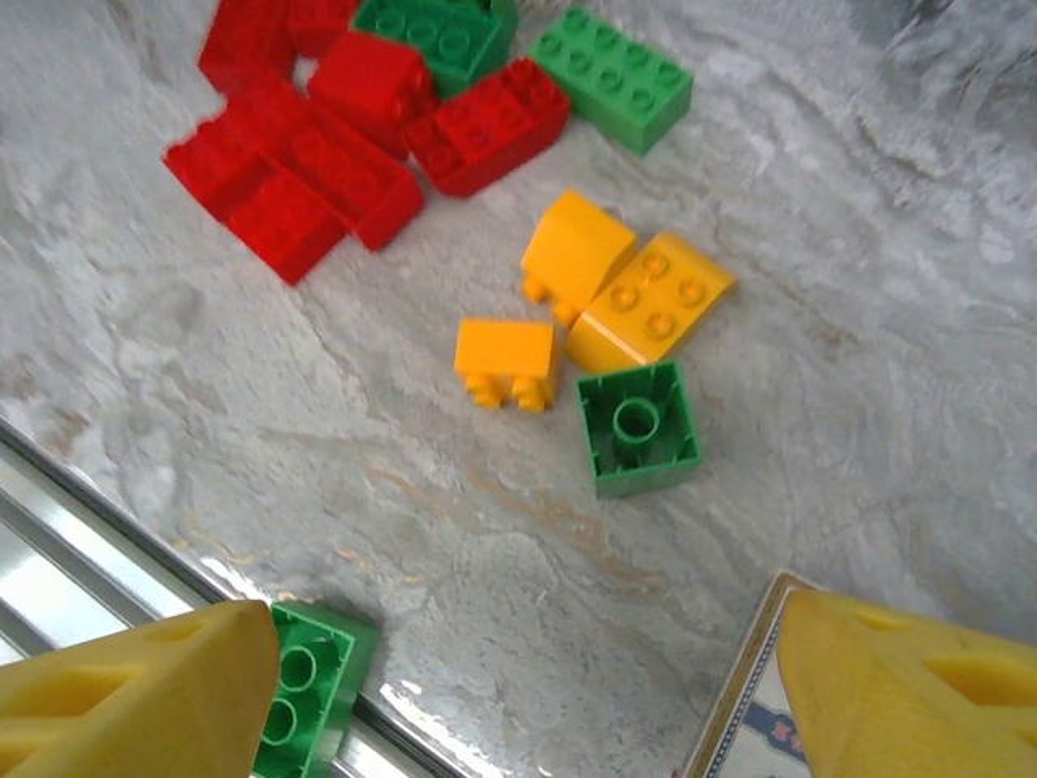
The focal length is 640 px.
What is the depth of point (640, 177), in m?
0.26
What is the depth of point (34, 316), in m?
0.28
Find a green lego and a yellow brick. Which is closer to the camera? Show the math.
Green lego: pixel (632, 89), depth ~ 24.4 cm
Yellow brick: pixel (665, 292), depth ~ 21.9 cm
Compare the depths: 21.9 < 24.4
Closer to the camera: yellow brick
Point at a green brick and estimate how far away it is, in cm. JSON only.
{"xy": [326, 647], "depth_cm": 20.0}
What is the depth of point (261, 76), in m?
0.28
